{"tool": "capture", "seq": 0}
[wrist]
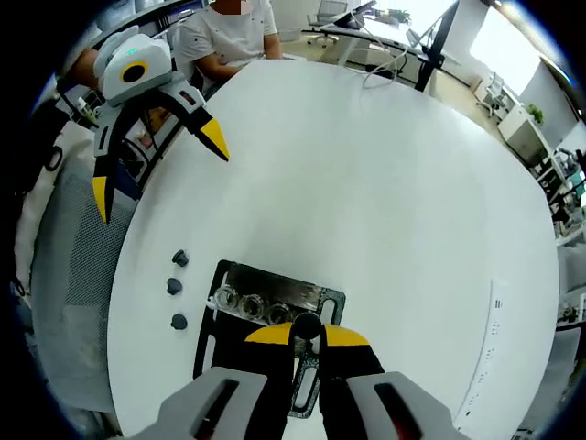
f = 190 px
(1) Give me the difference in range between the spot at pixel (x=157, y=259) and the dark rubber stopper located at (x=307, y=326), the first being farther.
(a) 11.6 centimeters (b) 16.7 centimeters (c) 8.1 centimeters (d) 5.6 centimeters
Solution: (c) 8.1 centimeters
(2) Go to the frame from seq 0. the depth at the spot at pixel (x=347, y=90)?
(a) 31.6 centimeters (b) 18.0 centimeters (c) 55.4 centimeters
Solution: (a) 31.6 centimeters
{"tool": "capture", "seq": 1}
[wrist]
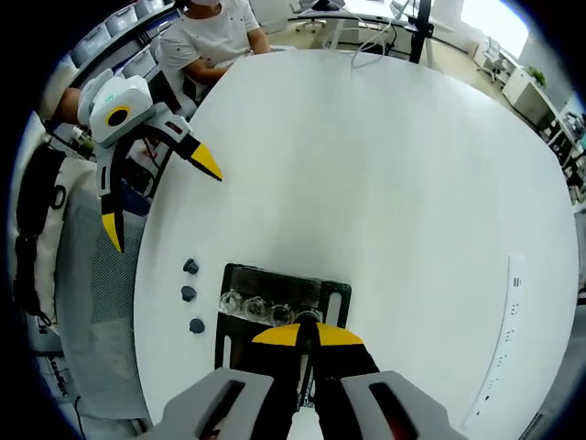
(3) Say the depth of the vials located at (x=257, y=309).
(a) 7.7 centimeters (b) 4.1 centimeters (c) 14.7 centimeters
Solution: (c) 14.7 centimeters
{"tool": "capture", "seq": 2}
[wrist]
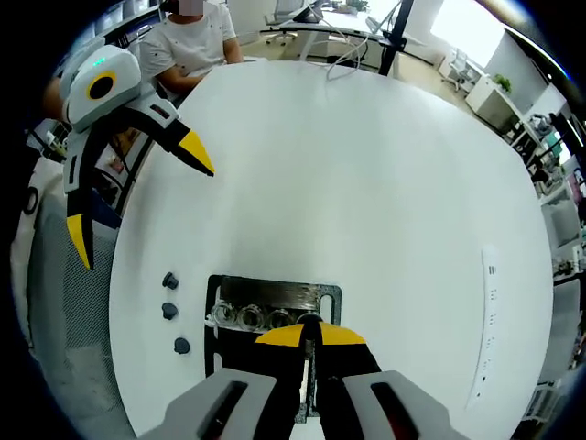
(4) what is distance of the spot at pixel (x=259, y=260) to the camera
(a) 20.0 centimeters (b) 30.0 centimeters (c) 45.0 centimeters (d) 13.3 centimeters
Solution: (a) 20.0 centimeters
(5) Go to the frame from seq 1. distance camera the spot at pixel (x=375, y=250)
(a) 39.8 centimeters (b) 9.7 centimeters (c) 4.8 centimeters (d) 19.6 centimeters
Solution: (d) 19.6 centimeters
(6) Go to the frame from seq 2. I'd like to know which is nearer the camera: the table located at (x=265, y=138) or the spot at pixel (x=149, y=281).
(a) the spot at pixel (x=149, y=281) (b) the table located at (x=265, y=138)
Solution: (a) the spot at pixel (x=149, y=281)
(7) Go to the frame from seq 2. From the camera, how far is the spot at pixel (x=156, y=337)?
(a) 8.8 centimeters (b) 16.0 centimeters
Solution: (b) 16.0 centimeters
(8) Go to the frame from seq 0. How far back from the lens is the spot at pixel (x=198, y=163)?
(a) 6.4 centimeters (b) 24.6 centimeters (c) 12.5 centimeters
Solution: (b) 24.6 centimeters
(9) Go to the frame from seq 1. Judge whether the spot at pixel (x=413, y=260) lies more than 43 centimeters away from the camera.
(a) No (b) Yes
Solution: (a) No
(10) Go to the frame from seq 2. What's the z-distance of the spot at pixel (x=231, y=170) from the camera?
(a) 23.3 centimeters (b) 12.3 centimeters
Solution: (a) 23.3 centimeters
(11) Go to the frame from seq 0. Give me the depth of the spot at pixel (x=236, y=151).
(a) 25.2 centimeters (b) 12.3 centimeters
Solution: (a) 25.2 centimeters
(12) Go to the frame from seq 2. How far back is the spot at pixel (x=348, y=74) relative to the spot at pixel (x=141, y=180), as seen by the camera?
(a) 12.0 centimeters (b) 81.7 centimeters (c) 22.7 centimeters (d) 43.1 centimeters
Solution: (a) 12.0 centimeters
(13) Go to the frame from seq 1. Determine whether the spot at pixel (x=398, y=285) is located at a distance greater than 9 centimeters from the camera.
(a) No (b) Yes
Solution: (b) Yes
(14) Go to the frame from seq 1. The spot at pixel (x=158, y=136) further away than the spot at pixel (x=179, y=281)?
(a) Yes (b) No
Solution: (b) No
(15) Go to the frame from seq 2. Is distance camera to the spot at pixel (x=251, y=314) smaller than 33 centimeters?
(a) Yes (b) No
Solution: (a) Yes
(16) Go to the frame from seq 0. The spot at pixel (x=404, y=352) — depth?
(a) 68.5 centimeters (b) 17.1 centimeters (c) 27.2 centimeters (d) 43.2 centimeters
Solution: (b) 17.1 centimeters
